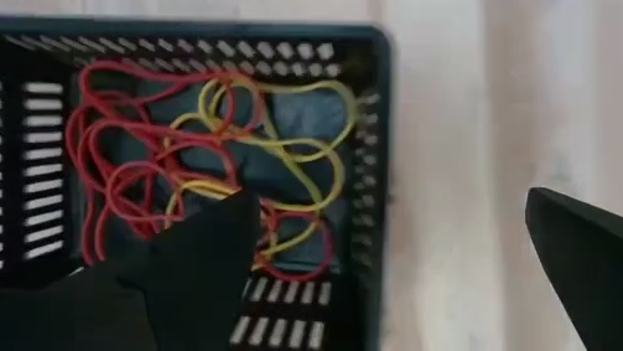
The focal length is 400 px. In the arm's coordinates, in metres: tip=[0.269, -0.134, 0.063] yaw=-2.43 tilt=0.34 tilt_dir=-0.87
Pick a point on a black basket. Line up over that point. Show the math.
Black basket: at (377, 153)
Going straight down, the gripper lands at: (383, 185)
Gap right in the picture ≈ -0.003 m
Gap up in the picture ≈ 0.012 m
Picture right, in the arm's axes = (cos(yaw), sin(yaw)) = (cos(-2.43), sin(-2.43)) = (-0.757, -0.653)
Picture up, in the arm's axes = (-sin(yaw), cos(yaw)) = (0.653, -0.757)
Move = gap right × picture right + gap up × picture up = -0.003 × (-0.757, -0.653) + 0.012 × (0.653, -0.757) = (0.010, -0.007) m
Target = tip + move = (0.269, -0.134) + (0.010, -0.007) = (0.279, -0.141) m
Distance to move = √(0.010² + (-0.007)²) = 0.012 m
Lined up to begin with (within 0.02 m)? 0.012 < 0.02, so yes
